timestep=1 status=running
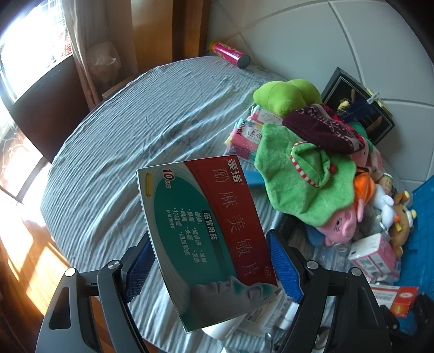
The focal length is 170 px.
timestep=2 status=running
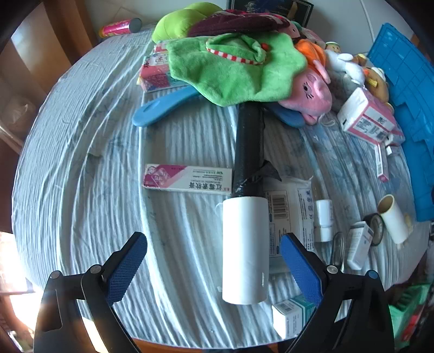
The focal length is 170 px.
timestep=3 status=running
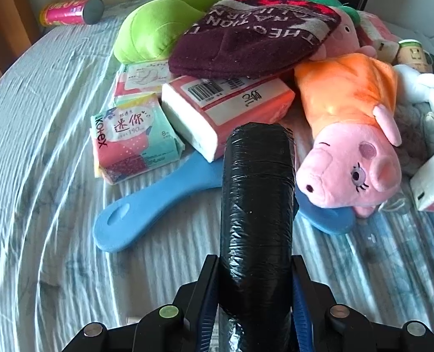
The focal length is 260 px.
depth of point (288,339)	3.6 inches.
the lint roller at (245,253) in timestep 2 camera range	5.3 inches.
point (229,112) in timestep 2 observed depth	9.2 inches.
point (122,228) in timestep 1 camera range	9.8 inches.
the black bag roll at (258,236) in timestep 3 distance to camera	4.1 inches.
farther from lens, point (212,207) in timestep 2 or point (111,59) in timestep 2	Point (111,59) in timestep 2.
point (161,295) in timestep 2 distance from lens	6.2 inches.
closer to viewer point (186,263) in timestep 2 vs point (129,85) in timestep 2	Point (186,263) in timestep 2.
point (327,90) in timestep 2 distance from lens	7.2 inches.
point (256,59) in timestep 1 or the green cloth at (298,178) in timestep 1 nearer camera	The green cloth at (298,178) in timestep 1.
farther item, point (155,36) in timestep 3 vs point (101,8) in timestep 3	Point (101,8) in timestep 3.
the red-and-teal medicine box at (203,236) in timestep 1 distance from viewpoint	3.8 inches.
